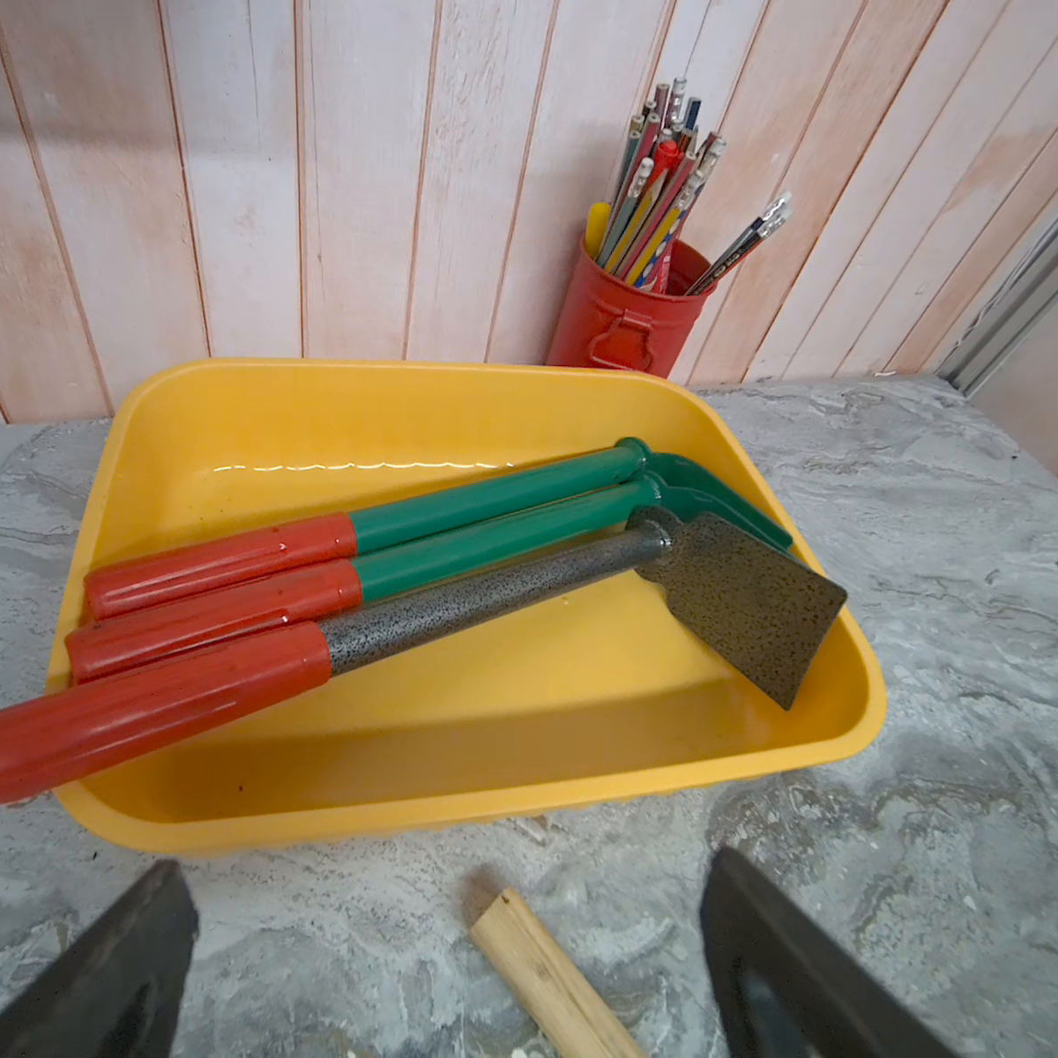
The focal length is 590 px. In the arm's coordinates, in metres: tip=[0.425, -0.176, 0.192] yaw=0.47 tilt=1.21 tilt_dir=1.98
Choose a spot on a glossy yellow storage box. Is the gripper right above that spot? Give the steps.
Glossy yellow storage box: pixel (526, 750)
Where the gripper would land: (380, 1011)
Error right in the image: about 0.066 m
Error up in the image: about 0.099 m
Image right, in the arm's axes = (cos(yaw), sin(yaw)) = (cos(0.47), sin(0.47)) = (0.892, 0.453)
Image up, in the arm's axes = (-sin(yaw), cos(yaw)) = (-0.453, 0.892)
Move = error right * image right + error up * image up = 0.066 * (0.892, 0.453) + 0.099 * (-0.453, 0.892) = (0.014, 0.118) m
Goal = tip + move = (0.425, -0.176) + (0.014, 0.118) = (0.439, -0.058) m
Length of the move = sqrt(0.014^2 + 0.118^2) = 0.119 m
Lined up (within 0.02 m)? 0.119 >= 0.02, so no
